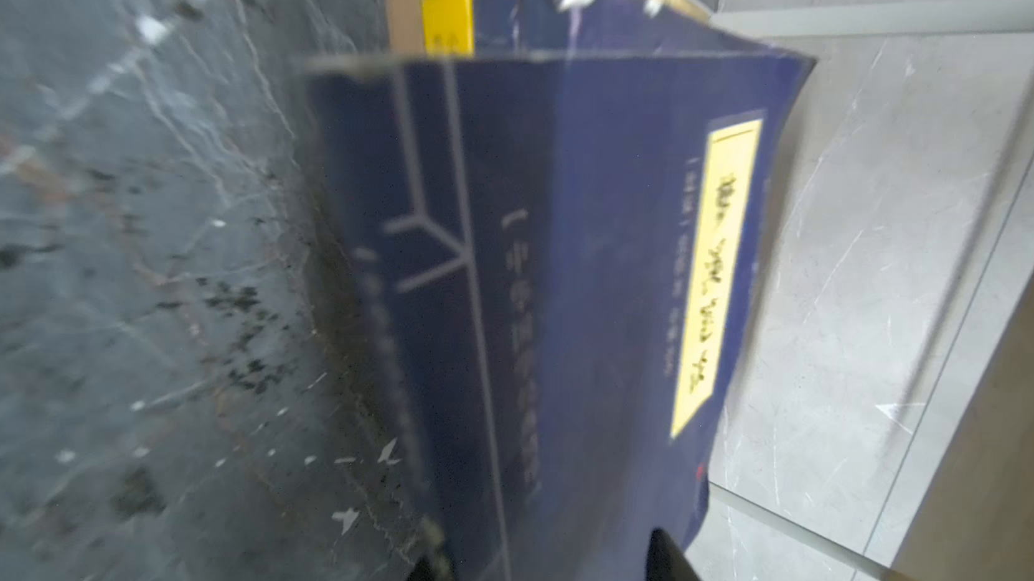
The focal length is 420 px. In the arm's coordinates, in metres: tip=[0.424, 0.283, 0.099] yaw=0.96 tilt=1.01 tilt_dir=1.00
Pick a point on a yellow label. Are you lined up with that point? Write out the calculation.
Yellow label: at (448, 13)
Where the gripper would land if lowered vertically: (341, 411)
Offset right in the picture ≈ 0.016 m
Offset up in the picture ≈ 0.101 m
Picture right, in the arm's axes = (cos(yaw), sin(yaw)) = (cos(0.96), sin(0.96)) = (0.574, 0.819)
Picture up, in the arm's axes = (-sin(yaw), cos(yaw)) = (-0.819, 0.574)
Move = offset right × picture right + offset up × picture up = 0.016 × (0.574, 0.819) + 0.101 × (-0.819, 0.574) = (-0.074, 0.071) m
Target = tip + move = (0.424, 0.283) + (-0.074, 0.071) = (0.350, 0.354) m
Length of the move = √((-0.074)² + 0.071²) = 0.103 m
Lined up (within 0.02 m)? 0.103 ≥ 0.02, so no
